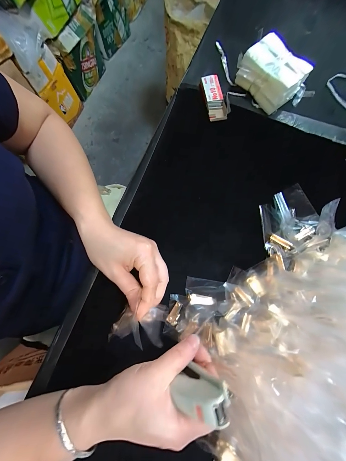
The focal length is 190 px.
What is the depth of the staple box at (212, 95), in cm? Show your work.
Edges: (208, 75), (219, 120)
Real size ≈ 8.3 cm
Apparent size = √((219 - 208)² + (120 - 75)²) = 46 px
Depth = focal length · real size / apparent size = 190 · 8.3 / 46 = 34.3 cm
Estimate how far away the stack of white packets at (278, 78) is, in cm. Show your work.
Edges: (305, 60), (262, 109)
Real size ≈ 11.3 cm
Apparent size = √((305 - 262)² + (109 - 60)²) = 65 px
Depth = focal length · real size / apparent size = 190 · 11.3 / 65 = 33.0 cm
